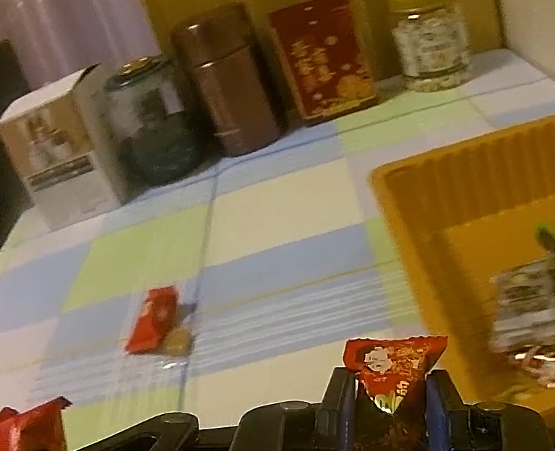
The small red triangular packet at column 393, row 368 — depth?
about 5.1 in

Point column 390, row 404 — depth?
about 4.8 in

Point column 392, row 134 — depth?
about 24.8 in

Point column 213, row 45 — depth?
about 26.2 in

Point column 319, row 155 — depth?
about 25.7 in

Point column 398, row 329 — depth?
about 14.7 in

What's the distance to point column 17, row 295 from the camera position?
about 25.3 in

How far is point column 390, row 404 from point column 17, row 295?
about 25.2 in

